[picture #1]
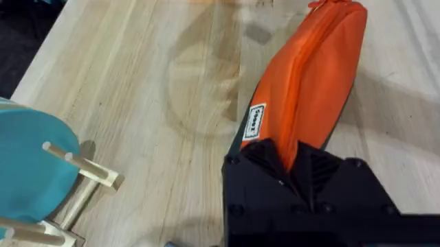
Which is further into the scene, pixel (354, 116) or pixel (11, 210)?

pixel (354, 116)

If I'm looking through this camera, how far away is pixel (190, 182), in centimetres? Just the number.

25.9

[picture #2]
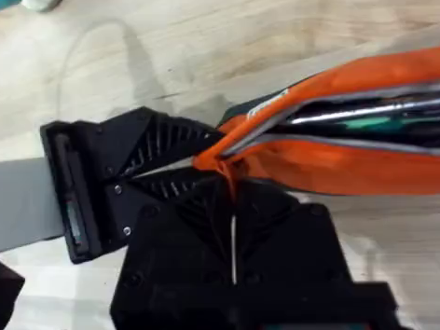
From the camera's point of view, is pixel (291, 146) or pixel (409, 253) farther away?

pixel (409, 253)

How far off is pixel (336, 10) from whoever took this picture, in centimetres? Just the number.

26.3

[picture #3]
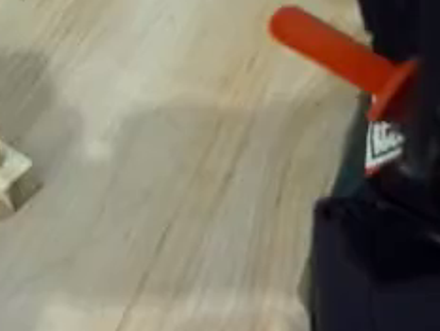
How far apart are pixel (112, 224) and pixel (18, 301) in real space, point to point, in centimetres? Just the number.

4.2

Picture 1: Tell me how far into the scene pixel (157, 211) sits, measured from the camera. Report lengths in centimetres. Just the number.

24.9

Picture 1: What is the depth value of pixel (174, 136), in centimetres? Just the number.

28.8

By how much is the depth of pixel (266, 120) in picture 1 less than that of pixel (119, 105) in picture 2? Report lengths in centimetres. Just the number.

19.5

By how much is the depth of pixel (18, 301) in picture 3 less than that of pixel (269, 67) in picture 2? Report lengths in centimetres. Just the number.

4.0

